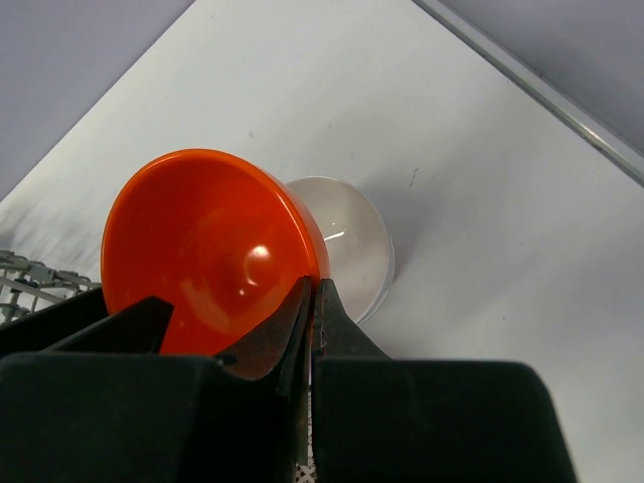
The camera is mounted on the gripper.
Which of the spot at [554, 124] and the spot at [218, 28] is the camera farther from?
the spot at [218, 28]
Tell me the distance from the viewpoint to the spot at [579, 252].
311 millimeters
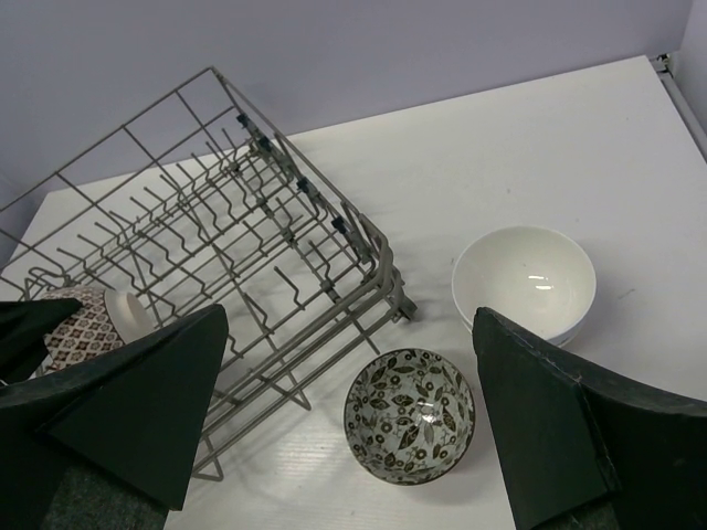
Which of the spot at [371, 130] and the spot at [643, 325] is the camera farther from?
the spot at [371, 130]
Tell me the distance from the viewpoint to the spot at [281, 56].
618 millimeters
